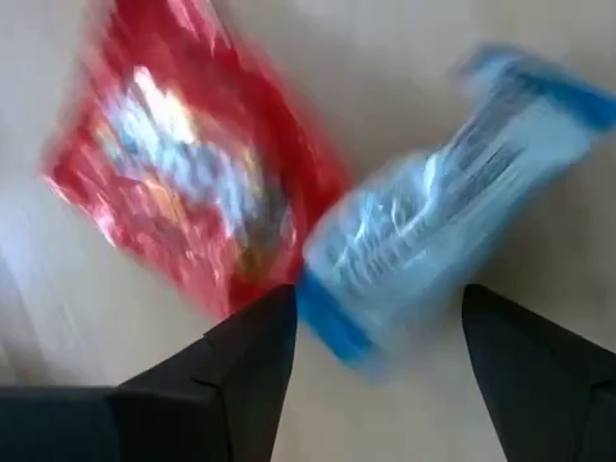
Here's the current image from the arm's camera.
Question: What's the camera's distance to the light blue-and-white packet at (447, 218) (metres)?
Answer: 0.083 metres

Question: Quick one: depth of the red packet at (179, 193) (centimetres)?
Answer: 11.6 centimetres

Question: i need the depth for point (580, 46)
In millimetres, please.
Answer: 92 millimetres

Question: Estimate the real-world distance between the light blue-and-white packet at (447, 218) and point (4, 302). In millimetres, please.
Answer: 142 millimetres

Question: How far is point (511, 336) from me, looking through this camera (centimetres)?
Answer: 7.8 centimetres

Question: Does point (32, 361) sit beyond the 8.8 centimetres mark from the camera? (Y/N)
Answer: Y

